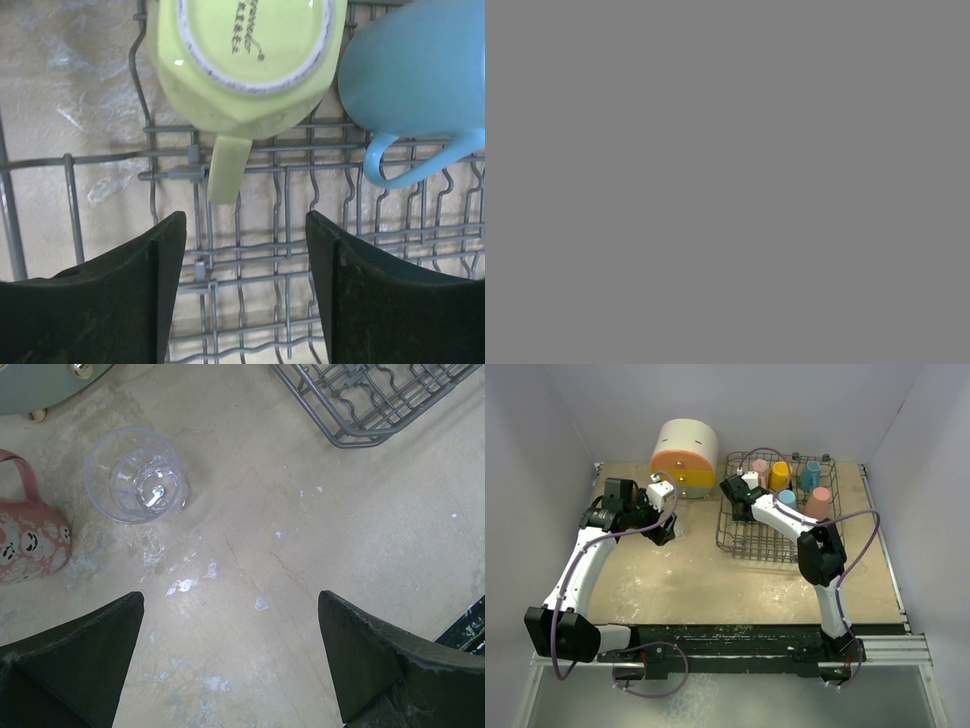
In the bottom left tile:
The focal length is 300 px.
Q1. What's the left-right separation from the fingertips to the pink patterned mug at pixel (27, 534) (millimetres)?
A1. Approximately 192 millimetres to the left.

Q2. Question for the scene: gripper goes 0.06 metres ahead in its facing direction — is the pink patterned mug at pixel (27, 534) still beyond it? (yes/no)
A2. yes

